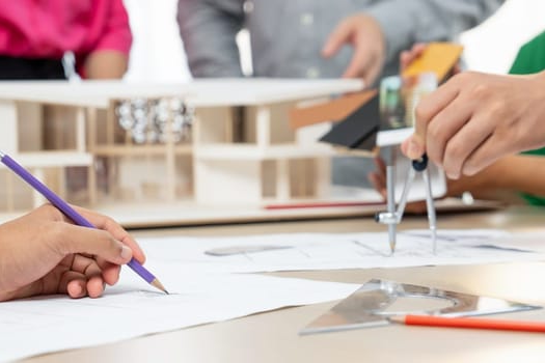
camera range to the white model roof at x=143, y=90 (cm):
171.8
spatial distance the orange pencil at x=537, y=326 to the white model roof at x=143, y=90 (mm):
833
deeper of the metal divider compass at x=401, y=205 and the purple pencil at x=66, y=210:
metal divider compass
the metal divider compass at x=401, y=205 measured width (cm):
4.0
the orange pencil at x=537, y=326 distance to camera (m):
0.970
